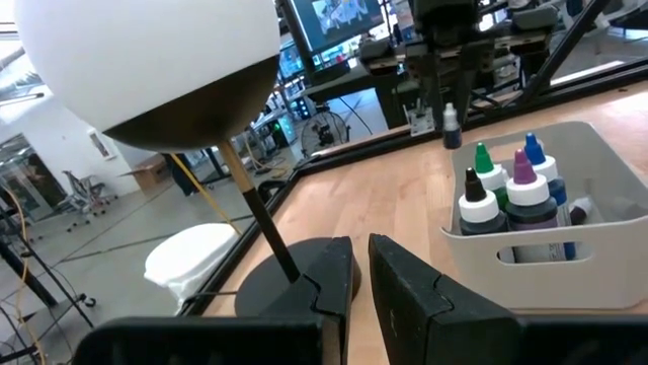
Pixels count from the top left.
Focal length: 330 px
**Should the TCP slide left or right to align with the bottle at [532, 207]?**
Right, that's it.

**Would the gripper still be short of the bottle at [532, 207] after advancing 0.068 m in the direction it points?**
yes

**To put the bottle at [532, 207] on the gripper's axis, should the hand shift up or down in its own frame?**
Shift down.

